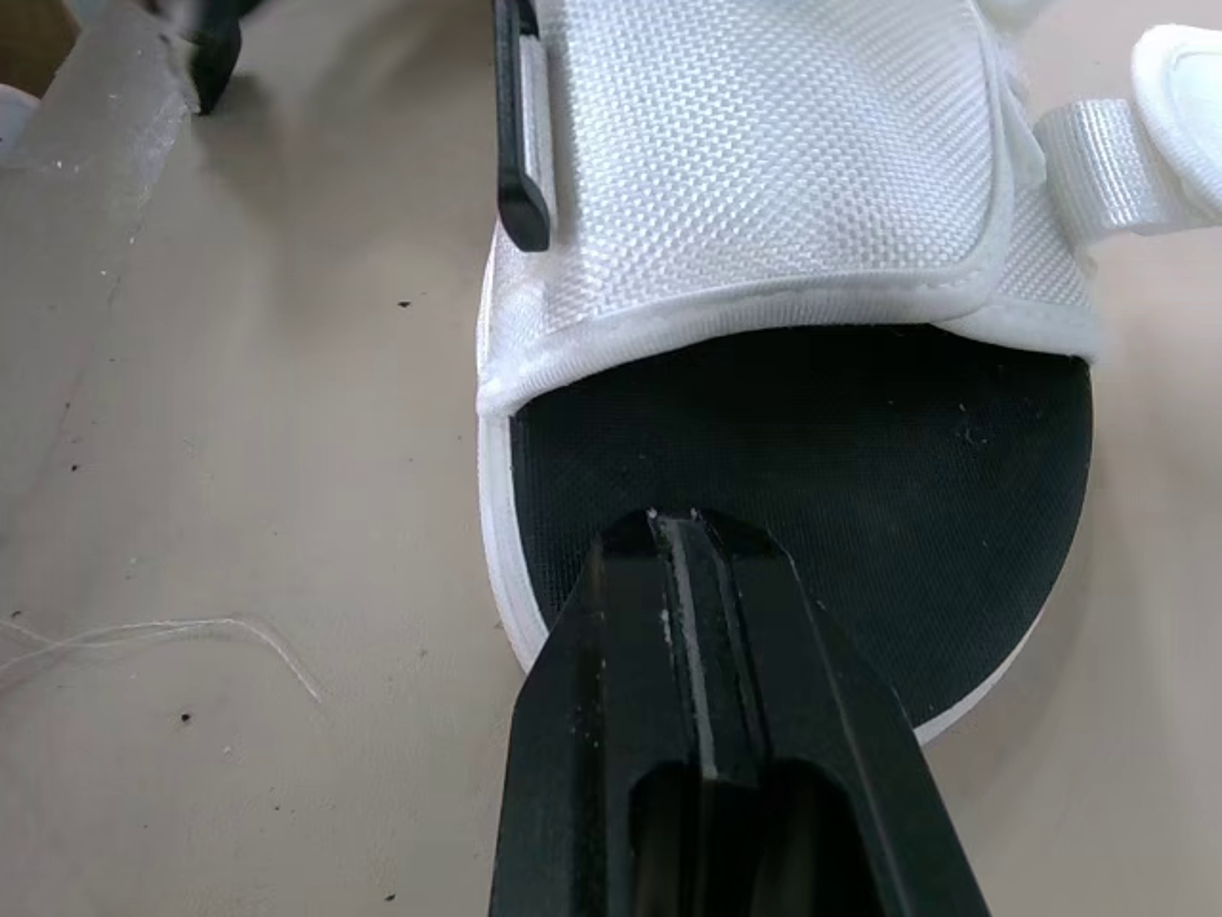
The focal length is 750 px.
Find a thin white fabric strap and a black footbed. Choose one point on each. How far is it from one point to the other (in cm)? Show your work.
Thin white fabric strap: at (1114, 186), depth ≈ 11.2 cm
Black footbed: at (913, 459), depth ≈ 11.4 cm
Gap in the image plane ≈ 5.2 cm
Depth gap = 11.4 - 11.2 = 0.2 cm
Total distance = √(gap in the image plane² + depth gap²) = √(5.2² + 0.2²) = 5.2 cm
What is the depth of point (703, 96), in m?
0.10
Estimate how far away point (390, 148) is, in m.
0.16
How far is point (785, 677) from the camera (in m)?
0.06
